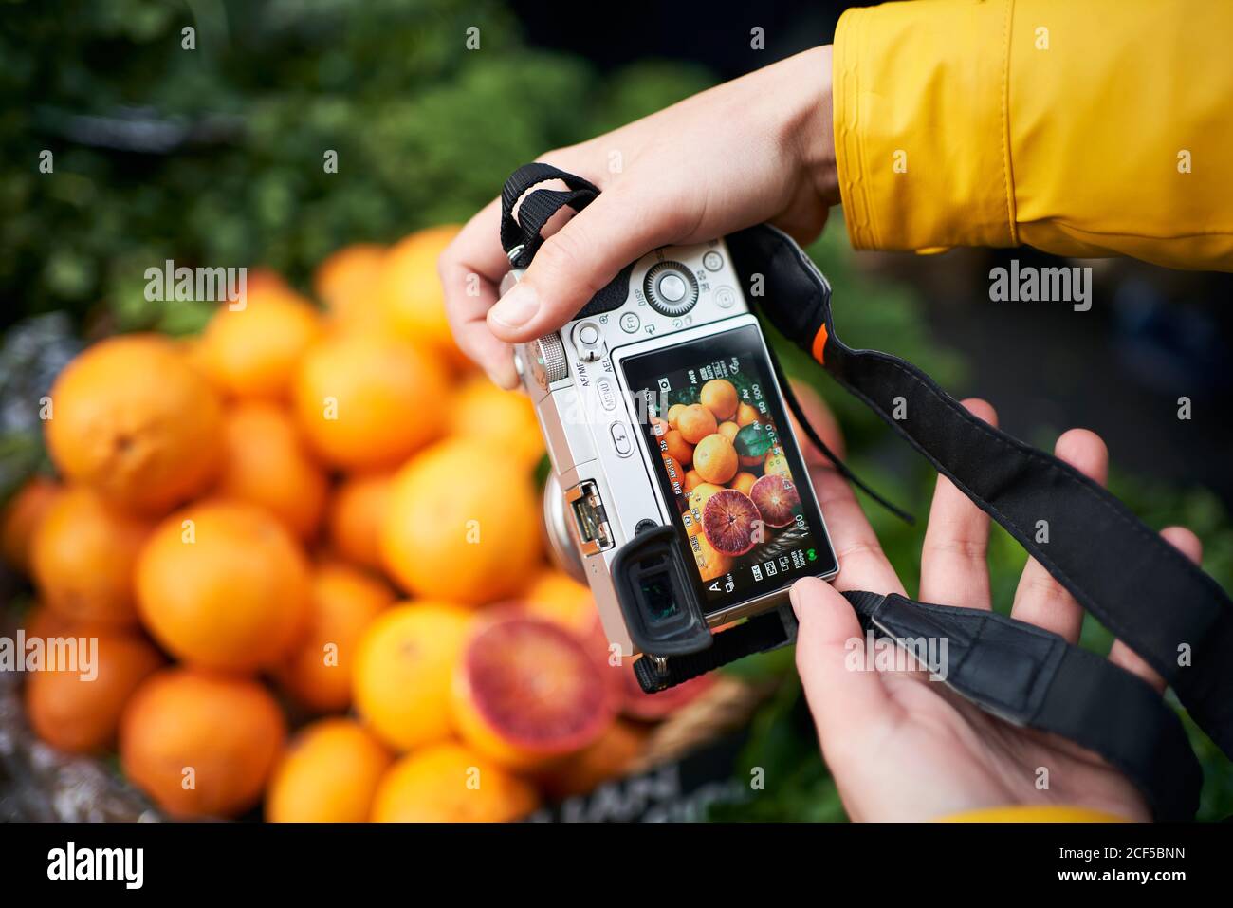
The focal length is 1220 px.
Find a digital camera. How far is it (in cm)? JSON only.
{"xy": [671, 458], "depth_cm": 33.7}
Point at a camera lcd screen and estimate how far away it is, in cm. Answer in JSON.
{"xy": [727, 465], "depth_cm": 34.0}
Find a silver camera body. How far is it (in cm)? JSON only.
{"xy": [619, 417], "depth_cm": 33.5}
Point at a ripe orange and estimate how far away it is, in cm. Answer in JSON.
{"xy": [136, 423], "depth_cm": 42.2}
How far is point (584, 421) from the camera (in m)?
0.333
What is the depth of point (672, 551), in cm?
32.7
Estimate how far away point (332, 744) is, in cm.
45.7
